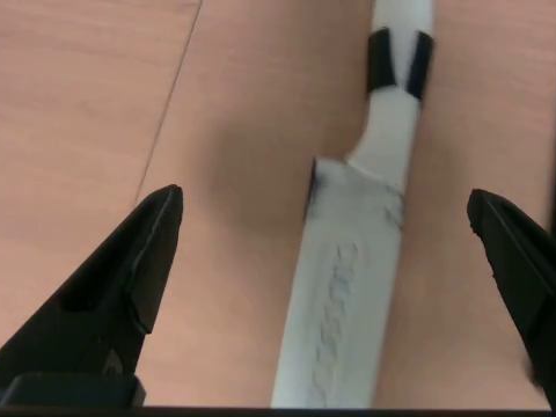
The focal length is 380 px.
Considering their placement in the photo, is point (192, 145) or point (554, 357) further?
point (192, 145)

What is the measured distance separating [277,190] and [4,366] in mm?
144

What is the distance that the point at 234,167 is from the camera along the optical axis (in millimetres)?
204

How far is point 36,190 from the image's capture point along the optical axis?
0.697 feet

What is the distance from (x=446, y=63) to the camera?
0.644ft

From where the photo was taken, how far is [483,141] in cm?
19.0

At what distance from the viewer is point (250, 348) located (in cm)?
18.5

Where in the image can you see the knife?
(355,302)

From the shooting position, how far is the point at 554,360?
81 mm

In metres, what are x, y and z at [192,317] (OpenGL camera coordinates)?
(-0.042, -0.054, -0.191)

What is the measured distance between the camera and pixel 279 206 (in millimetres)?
197

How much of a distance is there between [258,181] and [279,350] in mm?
86

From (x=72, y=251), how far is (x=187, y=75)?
0.369 feet

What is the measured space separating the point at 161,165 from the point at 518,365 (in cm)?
20.5

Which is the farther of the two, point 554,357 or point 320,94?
point 320,94

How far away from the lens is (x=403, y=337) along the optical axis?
7.00 inches

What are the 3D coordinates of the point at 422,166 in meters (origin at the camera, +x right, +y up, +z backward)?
(0.074, 0.022, -0.190)
